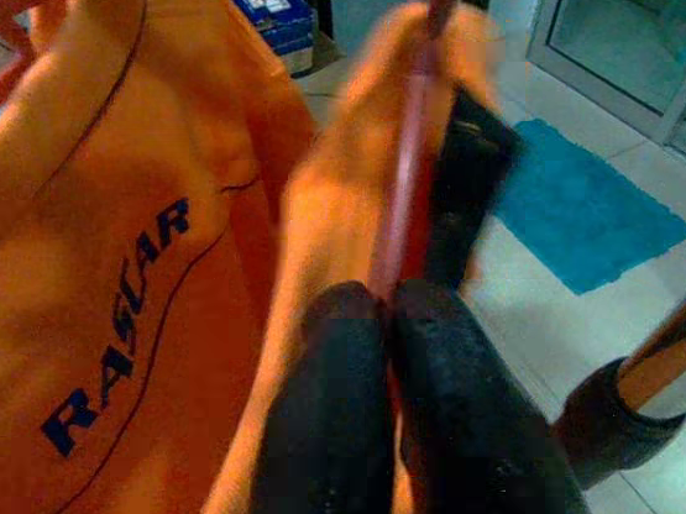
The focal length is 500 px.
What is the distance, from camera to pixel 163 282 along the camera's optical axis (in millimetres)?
256

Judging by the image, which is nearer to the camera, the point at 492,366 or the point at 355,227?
the point at 492,366

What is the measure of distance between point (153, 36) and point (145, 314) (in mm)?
130

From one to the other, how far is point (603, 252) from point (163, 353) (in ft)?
3.514

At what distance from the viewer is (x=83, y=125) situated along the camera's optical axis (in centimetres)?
19.0

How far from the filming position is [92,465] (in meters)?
0.223

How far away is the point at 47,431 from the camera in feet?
0.651

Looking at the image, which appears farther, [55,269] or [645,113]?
[645,113]

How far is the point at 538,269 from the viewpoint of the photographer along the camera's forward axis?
1082 mm

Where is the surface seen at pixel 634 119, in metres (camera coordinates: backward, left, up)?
(-1.345, -0.790, 0.374)

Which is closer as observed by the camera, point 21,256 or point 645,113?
point 21,256

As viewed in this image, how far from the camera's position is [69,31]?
0.590ft

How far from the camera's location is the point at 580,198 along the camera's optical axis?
1199mm

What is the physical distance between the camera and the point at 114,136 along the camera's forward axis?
8.21 inches

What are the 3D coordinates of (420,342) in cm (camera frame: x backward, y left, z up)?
(-7.3, -1.1, -1.3)

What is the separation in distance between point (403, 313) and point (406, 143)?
0.051m

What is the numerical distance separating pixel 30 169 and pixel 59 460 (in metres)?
0.120

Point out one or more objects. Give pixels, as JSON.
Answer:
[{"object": "red hanger", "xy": [415, 135]}]
